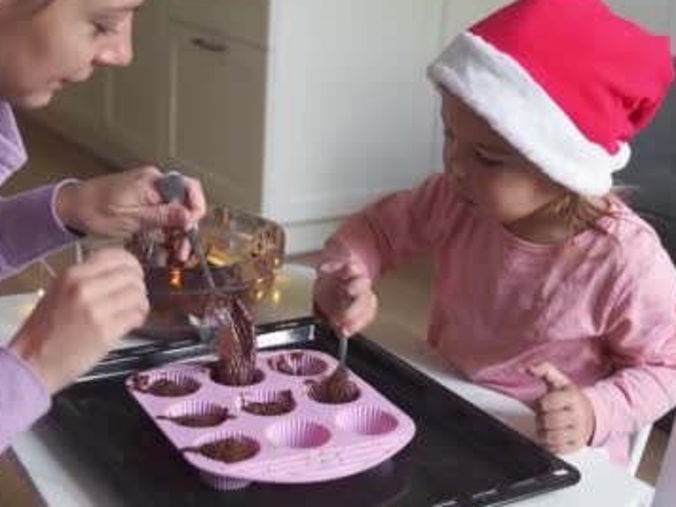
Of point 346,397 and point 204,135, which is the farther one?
point 204,135

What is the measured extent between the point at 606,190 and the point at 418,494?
0.46 m

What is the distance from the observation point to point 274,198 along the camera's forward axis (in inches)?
117

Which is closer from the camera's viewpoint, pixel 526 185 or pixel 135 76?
pixel 526 185

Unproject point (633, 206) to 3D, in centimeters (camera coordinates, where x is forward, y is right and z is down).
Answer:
(212, 55, -9)

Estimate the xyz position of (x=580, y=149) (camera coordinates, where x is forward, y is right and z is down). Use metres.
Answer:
(1.13, 0.24, -0.10)

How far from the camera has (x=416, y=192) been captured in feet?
4.41

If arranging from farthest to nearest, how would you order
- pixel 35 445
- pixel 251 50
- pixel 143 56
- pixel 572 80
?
pixel 143 56 → pixel 251 50 → pixel 572 80 → pixel 35 445

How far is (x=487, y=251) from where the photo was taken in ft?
4.17

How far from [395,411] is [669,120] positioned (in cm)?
161

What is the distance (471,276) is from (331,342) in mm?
243

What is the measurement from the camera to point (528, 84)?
1.10 meters

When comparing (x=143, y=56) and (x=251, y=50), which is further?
(x=143, y=56)

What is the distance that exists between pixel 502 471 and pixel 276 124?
2087 millimetres

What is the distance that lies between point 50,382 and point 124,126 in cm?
298

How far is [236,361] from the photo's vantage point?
0.99m

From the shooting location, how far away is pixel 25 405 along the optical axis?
2.50 feet

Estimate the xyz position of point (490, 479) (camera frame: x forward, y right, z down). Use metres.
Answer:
(0.89, 0.12, 0.18)

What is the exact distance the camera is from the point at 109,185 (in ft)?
3.67

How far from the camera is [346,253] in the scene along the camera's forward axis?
132cm

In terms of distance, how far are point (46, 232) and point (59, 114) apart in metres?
3.18

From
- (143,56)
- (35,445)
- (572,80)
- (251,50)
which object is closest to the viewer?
(35,445)

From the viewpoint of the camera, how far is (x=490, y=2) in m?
3.19
